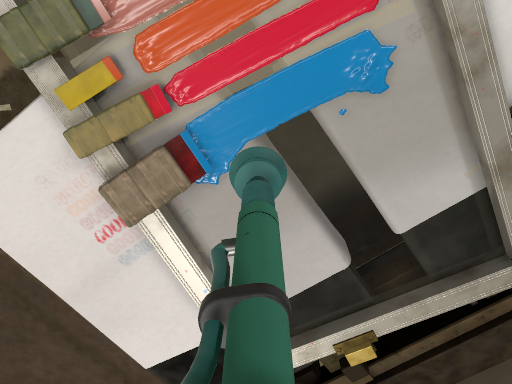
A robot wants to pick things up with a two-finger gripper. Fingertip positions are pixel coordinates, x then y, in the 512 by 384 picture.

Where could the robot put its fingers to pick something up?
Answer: [[109, 93], [136, 139]]

